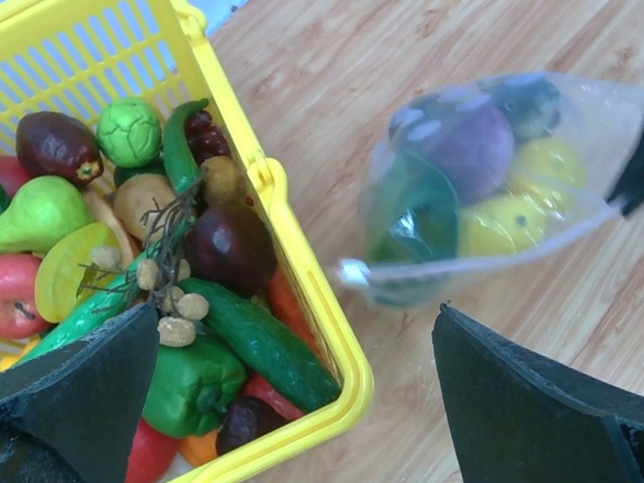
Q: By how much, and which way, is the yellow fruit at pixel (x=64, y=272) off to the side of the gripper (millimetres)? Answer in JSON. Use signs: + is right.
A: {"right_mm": -191}
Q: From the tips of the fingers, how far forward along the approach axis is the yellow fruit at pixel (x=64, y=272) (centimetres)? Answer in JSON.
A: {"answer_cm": 15}
